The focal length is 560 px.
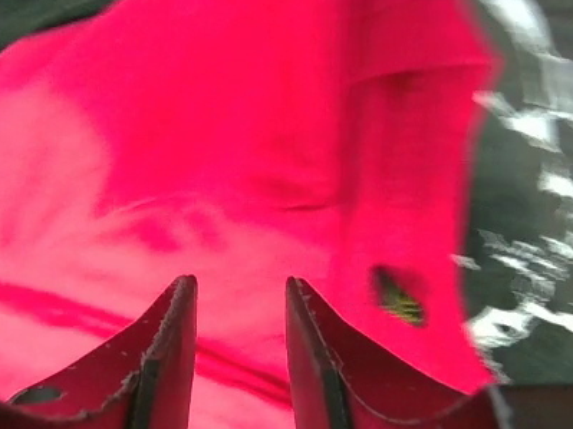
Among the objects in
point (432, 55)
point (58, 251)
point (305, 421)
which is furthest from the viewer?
point (58, 251)

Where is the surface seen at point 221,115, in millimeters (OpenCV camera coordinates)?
(-18, -28, 157)

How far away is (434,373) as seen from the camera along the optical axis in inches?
7.62

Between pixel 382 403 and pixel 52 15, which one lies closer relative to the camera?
pixel 382 403

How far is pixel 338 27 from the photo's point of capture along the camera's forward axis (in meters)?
0.146

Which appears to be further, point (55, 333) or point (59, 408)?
point (55, 333)

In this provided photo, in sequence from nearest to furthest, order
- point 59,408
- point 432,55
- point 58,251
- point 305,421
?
point 59,408 → point 305,421 → point 432,55 → point 58,251

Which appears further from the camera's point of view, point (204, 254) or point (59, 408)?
point (204, 254)

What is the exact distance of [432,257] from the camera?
0.590 ft

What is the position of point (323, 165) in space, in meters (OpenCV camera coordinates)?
(0.010, -0.014, 0.162)

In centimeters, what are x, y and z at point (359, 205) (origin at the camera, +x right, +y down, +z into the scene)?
(2.2, -0.3, 17.1)

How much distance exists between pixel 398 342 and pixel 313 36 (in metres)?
0.102

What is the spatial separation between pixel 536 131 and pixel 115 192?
124 mm

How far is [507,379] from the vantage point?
0.665ft

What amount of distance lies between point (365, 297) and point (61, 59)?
4.57 inches

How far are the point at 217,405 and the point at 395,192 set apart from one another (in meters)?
0.097

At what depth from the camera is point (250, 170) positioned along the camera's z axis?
163 mm

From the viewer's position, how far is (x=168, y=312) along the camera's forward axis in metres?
0.115

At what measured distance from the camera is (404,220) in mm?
174

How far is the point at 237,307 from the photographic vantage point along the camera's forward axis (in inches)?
7.41

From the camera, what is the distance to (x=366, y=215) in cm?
17.3

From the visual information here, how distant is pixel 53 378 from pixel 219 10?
102 millimetres

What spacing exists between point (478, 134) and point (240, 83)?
0.232ft
